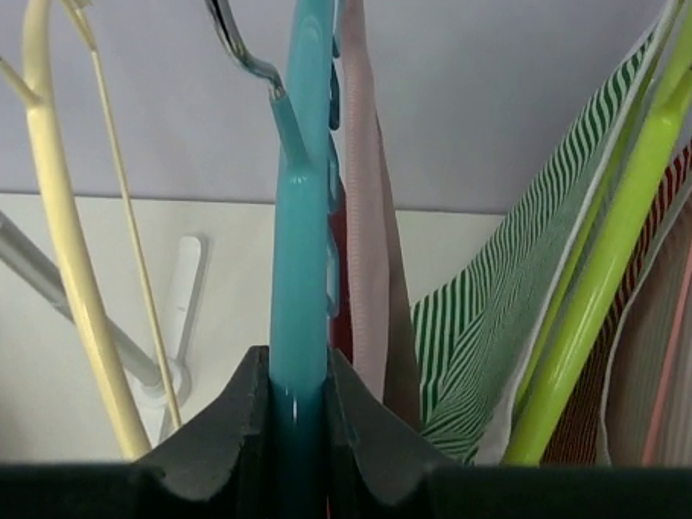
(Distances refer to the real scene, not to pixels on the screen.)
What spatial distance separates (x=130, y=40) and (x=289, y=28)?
0.152m

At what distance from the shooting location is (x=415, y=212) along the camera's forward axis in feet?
2.412

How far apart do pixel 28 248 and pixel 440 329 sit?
1.266ft

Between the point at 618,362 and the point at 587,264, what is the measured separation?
0.201 metres

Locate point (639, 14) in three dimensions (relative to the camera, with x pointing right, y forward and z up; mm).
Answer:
(221, 469, 185)

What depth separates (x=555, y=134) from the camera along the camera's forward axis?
59.5cm

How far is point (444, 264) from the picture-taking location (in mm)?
698

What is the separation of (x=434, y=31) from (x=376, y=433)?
468mm

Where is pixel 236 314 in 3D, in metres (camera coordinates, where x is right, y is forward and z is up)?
(-0.128, 0.687, -0.064)

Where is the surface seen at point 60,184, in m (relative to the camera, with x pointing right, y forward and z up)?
(-0.115, 0.233, 0.030)

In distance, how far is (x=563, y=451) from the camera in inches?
15.06

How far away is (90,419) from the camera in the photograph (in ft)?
2.089

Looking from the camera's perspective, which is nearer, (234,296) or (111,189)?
(234,296)

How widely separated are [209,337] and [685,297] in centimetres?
49.2

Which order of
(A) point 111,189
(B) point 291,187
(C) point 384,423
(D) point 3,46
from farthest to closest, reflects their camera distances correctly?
(A) point 111,189, (D) point 3,46, (B) point 291,187, (C) point 384,423

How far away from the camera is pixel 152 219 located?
76.2cm

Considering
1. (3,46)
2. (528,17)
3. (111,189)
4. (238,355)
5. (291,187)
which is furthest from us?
(111,189)

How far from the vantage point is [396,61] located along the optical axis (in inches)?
20.96

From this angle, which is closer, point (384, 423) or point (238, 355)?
point (384, 423)

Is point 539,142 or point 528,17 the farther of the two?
point 539,142

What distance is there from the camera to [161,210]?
2.516 ft

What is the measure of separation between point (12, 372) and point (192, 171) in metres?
0.320

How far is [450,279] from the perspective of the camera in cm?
68.7
